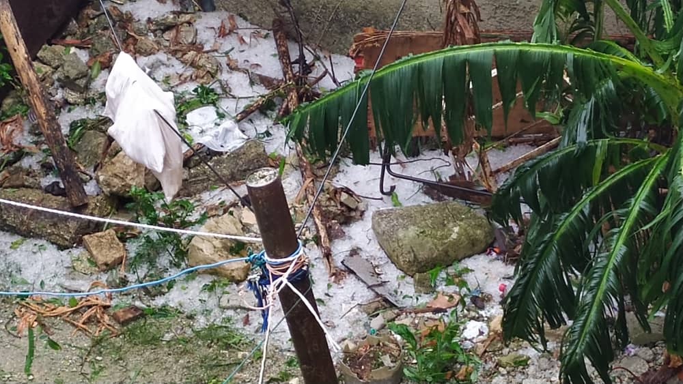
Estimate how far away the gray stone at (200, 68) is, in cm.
569.5
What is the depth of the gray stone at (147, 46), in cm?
579.7
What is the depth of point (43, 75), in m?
5.61
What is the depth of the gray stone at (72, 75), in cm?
557.8
